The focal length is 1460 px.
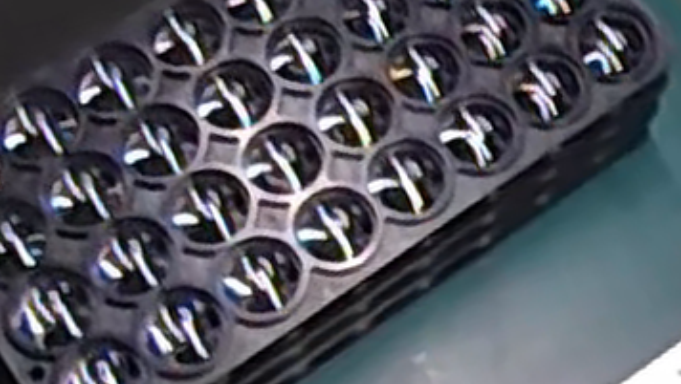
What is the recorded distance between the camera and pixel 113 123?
39.5 centimetres

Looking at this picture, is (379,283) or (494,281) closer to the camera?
(379,283)

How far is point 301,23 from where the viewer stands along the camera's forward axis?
40.4 cm

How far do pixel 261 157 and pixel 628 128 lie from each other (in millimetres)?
116

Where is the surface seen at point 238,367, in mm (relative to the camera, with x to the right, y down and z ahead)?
(-26, 44, 373)

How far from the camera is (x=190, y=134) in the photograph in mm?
389

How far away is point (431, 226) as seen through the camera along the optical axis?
15.14 inches

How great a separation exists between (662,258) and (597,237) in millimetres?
20

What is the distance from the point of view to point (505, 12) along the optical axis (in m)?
0.407

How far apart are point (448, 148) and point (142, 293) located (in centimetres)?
8.9

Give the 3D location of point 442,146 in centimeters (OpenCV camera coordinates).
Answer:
(2.7, -1.2, 39.1)

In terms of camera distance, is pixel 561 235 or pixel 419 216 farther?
pixel 561 235

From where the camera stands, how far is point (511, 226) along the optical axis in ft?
1.421

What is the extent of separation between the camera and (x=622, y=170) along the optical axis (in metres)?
0.440

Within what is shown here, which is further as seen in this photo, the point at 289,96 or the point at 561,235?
the point at 561,235

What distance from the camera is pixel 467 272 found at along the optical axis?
434 mm

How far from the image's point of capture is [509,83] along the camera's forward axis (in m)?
0.399

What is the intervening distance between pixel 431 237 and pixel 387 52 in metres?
0.054

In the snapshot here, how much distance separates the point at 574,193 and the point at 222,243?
0.117m

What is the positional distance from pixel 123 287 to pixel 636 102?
0.487 ft

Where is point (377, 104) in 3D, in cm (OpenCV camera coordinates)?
(1.0, -2.4, 39.8)
